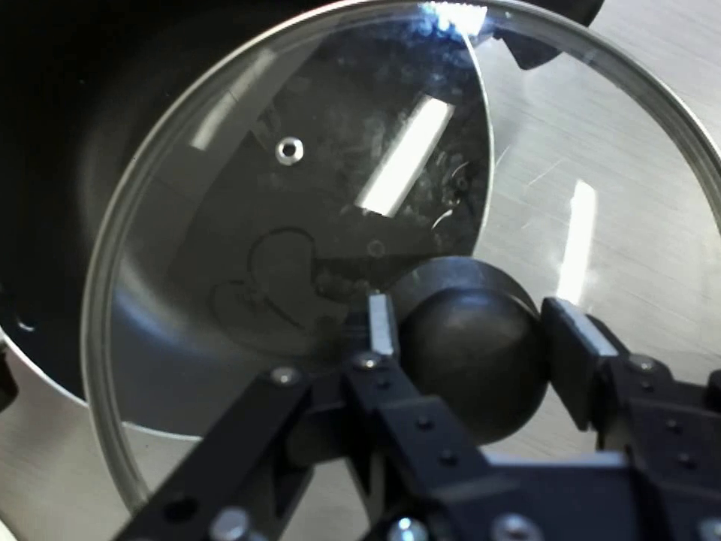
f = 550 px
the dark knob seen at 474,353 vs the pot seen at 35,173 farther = pot
